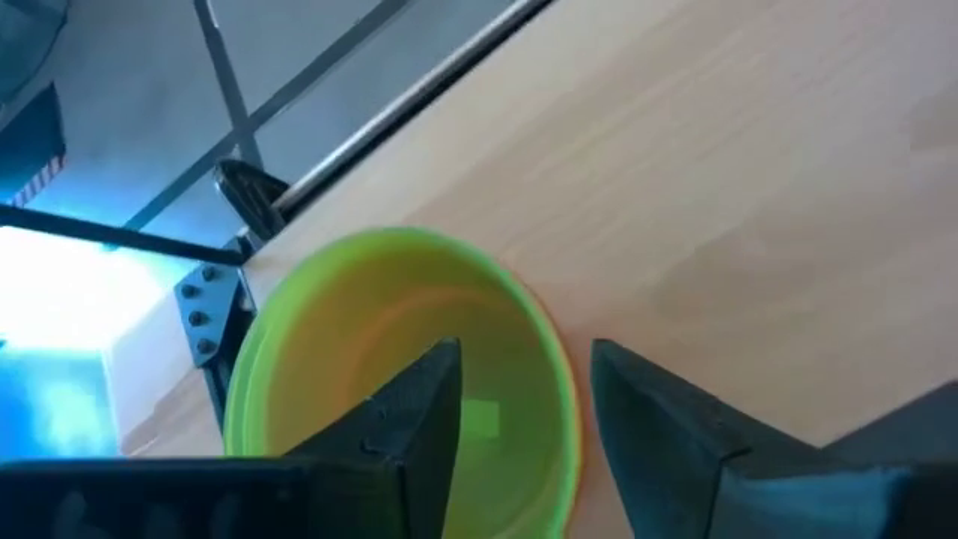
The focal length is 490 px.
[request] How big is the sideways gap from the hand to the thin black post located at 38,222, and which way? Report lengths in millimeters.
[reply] 189 millimeters to the left.
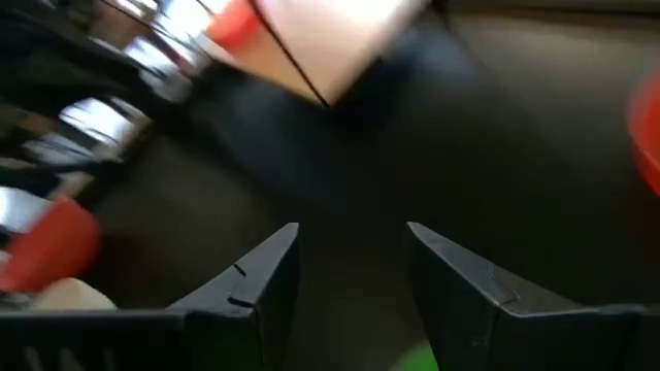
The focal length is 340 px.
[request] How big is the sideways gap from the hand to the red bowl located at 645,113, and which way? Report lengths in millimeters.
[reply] 202 millimeters to the right.
